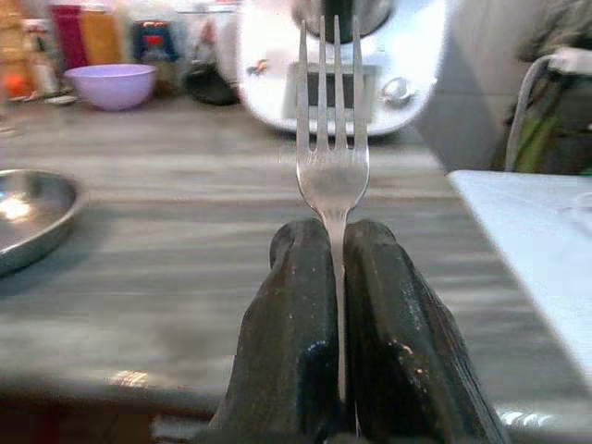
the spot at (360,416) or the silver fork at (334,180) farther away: silver fork at (334,180)
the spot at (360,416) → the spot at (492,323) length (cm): 19.3
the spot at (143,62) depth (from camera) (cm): 71.6
